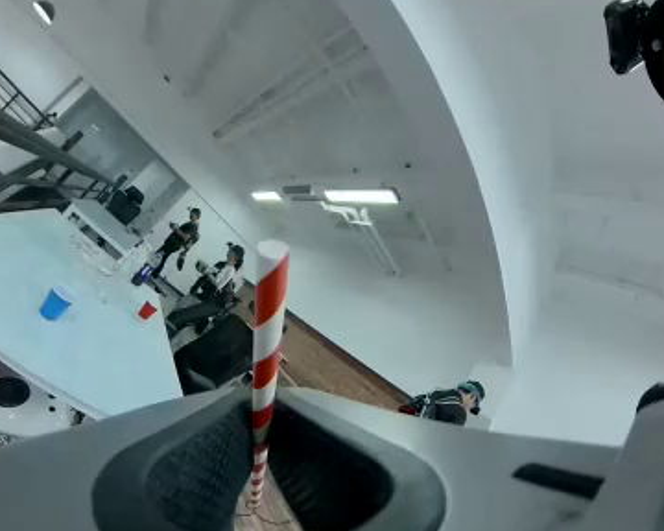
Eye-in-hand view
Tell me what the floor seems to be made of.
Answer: Wood or wood-look planks
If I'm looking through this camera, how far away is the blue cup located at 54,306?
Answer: 0.45 meters
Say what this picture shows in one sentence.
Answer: It shows a tilted view from a gripper grasping a red-and-white striped stick in a white room with a table and a few people.
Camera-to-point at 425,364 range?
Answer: 3.54 meters
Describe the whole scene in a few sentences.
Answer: A gripper holds a red-and-white striped stick upright in a tilted view of a white-walled room with ceiling lights. To the left is a pale table with a blue cup and a small red item on it. Several people wearing gear on their heads are in the background, on a wooden-looking floor.
